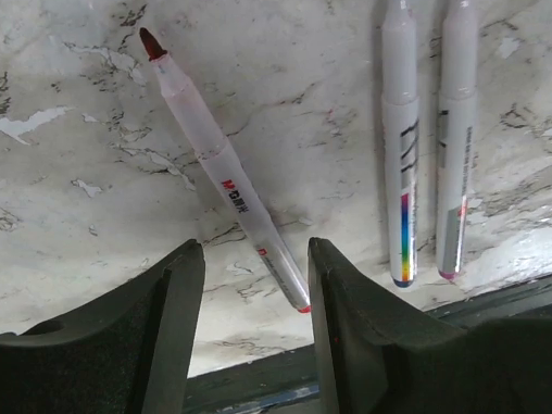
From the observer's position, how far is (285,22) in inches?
3.89

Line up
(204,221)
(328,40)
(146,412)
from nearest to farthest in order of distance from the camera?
1. (146,412)
2. (328,40)
3. (204,221)

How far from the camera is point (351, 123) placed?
0.125m

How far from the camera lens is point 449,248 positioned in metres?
0.169

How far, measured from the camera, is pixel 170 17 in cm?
9.3

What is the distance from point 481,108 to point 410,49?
0.043 m

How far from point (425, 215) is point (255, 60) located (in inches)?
3.81

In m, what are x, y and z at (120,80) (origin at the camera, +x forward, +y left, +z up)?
(0.102, 0.038, 0.031)

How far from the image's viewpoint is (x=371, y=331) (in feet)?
0.229

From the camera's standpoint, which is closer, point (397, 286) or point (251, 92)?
point (251, 92)

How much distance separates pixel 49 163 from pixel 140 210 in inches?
1.19

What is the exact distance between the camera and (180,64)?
102 millimetres

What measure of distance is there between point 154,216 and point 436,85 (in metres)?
0.095

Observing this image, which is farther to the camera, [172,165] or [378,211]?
[378,211]

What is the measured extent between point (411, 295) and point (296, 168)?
0.113 metres

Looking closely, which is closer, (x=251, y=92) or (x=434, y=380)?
(x=434, y=380)

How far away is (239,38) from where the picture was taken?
0.328ft

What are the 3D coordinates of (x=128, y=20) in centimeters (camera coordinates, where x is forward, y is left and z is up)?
(9.2, 3.3, 4.1)

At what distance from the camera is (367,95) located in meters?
0.119

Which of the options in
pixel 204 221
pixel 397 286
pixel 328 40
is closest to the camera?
pixel 328 40

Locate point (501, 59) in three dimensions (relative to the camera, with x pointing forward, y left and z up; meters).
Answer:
(0.118, -0.064, 0.042)

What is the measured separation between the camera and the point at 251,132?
4.77 inches

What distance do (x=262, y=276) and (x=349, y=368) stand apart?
102mm
